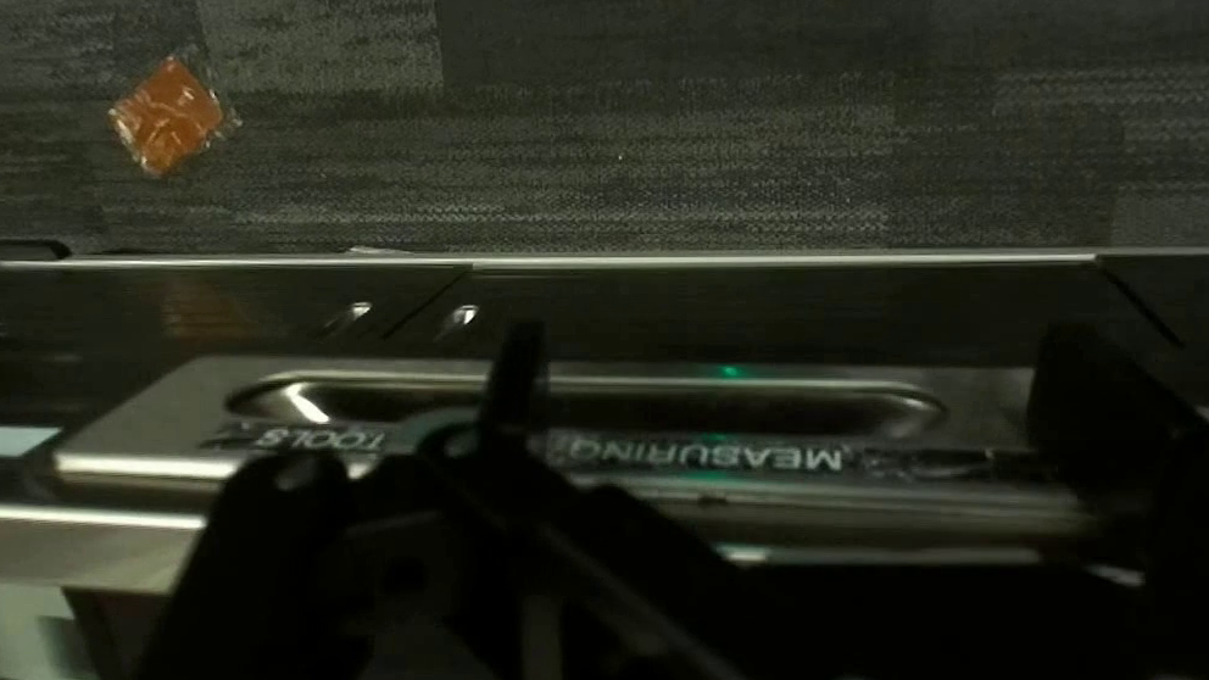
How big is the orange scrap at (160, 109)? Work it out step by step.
Physical size ~ 10.7 cm
Edge pixels: (138, 84), (198, 153)
Size in pixels = sqrt((198 - 138)**2 + (153 - 84)**2) = 91 px
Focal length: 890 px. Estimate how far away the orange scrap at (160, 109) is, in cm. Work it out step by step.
Distance from the camera = focal length * physical size / size in pixels = 890 * 10.7 / 91 = 104.6 cm
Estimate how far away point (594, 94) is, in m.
1.004
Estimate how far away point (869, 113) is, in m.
0.965
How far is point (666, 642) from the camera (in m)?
0.078
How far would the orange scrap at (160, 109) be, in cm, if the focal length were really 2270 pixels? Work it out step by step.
Distance from the camera = focal length * physical size / size in pixels = 2270 * 10.7 / 91 = 266.9 cm
